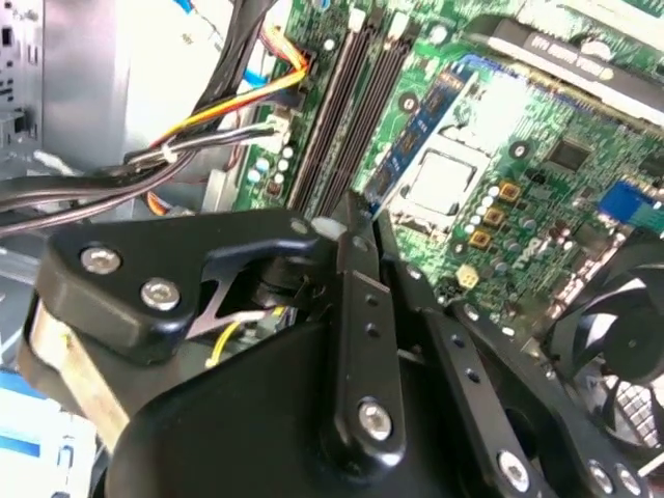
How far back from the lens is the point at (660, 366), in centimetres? About 18.4 centimetres.
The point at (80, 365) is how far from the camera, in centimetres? About 7.2 centimetres.
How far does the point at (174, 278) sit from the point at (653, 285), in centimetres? About 23.0 centimetres.
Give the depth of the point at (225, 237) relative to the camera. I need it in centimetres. About 9.7 centimetres.
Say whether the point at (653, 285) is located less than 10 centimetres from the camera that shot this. No.
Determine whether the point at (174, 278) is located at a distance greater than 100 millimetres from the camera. No.
